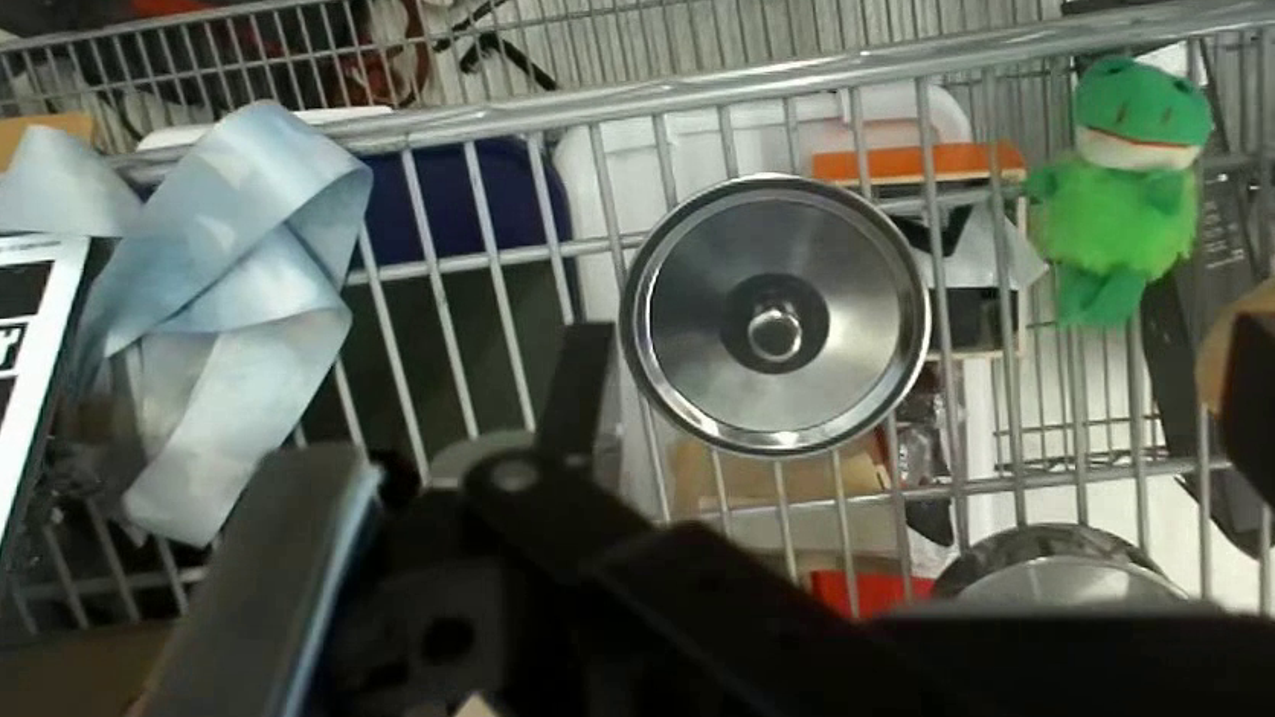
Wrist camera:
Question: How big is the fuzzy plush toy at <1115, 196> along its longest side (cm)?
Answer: 7.6cm

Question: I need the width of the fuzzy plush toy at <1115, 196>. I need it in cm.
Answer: 4.6cm

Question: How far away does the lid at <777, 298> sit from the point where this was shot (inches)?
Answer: 13.6in

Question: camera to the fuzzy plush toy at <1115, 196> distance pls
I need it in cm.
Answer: 30.8cm

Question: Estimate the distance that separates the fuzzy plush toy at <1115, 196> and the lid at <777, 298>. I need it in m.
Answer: 0.103m

